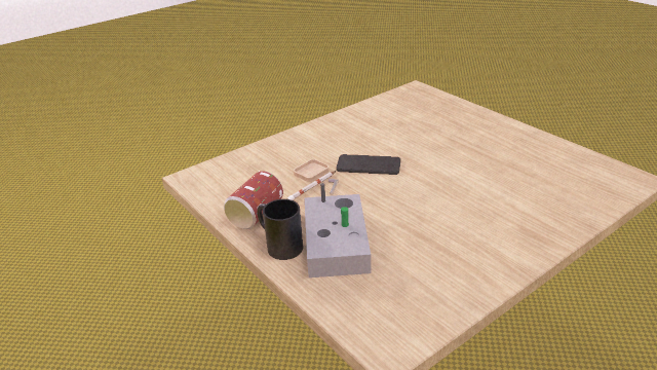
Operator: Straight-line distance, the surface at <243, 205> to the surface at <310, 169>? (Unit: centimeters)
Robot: 25.9
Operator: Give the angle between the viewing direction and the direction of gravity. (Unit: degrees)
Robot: 57
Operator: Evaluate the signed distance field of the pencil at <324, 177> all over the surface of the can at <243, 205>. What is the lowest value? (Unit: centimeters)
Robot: 1.6
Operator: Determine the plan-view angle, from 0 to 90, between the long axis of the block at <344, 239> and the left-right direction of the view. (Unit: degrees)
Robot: 87
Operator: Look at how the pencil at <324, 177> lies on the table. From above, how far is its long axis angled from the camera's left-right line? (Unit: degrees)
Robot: 47
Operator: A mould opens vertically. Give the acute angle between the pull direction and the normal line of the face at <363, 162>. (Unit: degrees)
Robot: 0
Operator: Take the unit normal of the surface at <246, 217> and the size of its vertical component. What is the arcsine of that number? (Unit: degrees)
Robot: 1
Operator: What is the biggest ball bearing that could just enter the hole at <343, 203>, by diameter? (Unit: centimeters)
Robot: 3.6
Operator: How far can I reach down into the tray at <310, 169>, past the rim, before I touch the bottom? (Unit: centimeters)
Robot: 0.8
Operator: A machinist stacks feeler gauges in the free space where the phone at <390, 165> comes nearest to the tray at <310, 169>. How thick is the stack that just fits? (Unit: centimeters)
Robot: 1.6
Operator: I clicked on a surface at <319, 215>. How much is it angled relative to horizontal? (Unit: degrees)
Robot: 0
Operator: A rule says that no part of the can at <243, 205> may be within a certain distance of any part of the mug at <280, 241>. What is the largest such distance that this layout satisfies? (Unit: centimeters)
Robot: 0.6
